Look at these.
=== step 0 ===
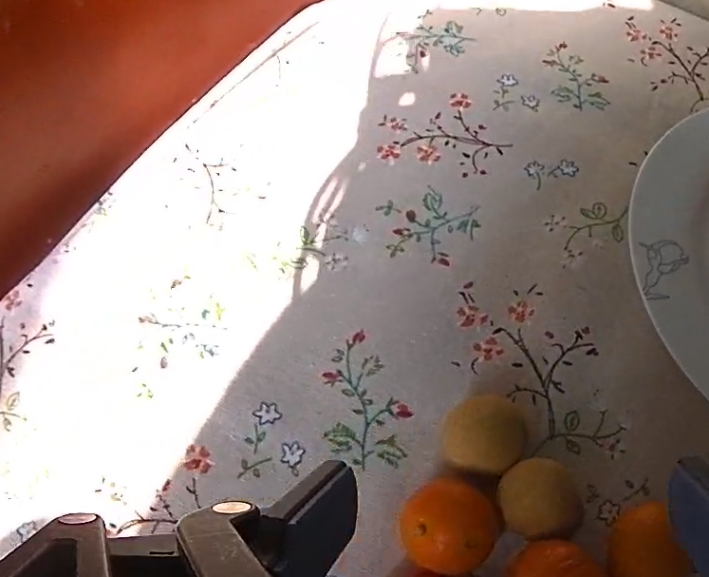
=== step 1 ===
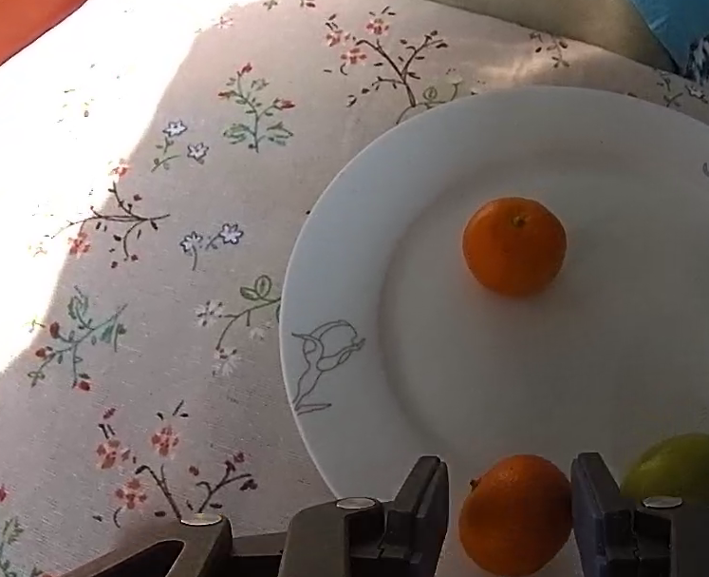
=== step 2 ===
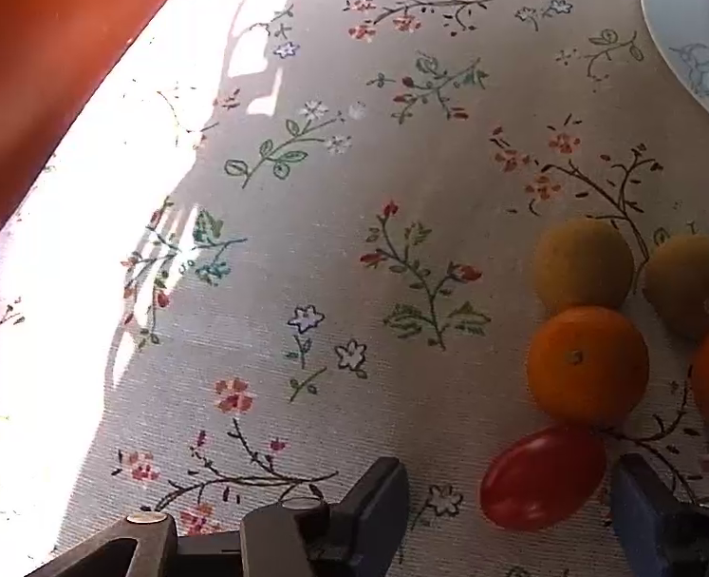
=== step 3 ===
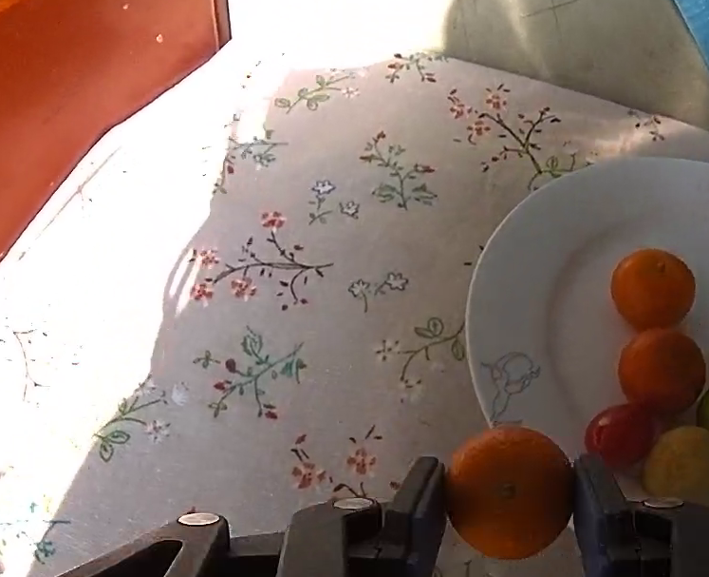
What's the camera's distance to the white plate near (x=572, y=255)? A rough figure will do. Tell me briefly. The depth at the white plate near (x=572, y=255) is 0.28m.
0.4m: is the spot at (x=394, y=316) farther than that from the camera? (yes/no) No
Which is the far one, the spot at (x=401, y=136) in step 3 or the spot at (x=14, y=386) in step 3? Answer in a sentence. Of the spot at (x=401, y=136) in step 3 and the spot at (x=14, y=386) in step 3, the camera is farther from the spot at (x=401, y=136) in step 3.
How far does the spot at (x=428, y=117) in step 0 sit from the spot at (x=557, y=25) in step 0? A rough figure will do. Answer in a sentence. Between the spot at (x=557, y=25) in step 0 and the spot at (x=428, y=117) in step 0, the distance is 0.10m.
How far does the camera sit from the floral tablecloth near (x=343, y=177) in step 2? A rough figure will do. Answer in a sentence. The floral tablecloth near (x=343, y=177) in step 2 has a depth from the camera of 0.23m.
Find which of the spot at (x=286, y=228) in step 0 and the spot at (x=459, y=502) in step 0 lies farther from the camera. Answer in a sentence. Between the spot at (x=459, y=502) in step 0 and the spot at (x=286, y=228) in step 0, the one that lies farther from the camera is the spot at (x=286, y=228) in step 0.
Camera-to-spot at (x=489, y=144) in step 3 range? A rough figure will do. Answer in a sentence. The photo places the spot at (x=489, y=144) in step 3 at a depth of 0.33m.
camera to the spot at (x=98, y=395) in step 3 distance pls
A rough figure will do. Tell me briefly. The spot at (x=98, y=395) in step 3 sits 0.26m from the camera.
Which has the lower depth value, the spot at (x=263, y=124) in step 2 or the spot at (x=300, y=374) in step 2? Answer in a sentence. Out of the spot at (x=263, y=124) in step 2 and the spot at (x=300, y=374) in step 2, closest to the camera is the spot at (x=300, y=374) in step 2.
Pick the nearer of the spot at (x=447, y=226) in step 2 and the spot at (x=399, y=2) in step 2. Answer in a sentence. Of the spot at (x=447, y=226) in step 2 and the spot at (x=399, y=2) in step 2, nearest the camera position is the spot at (x=447, y=226) in step 2.
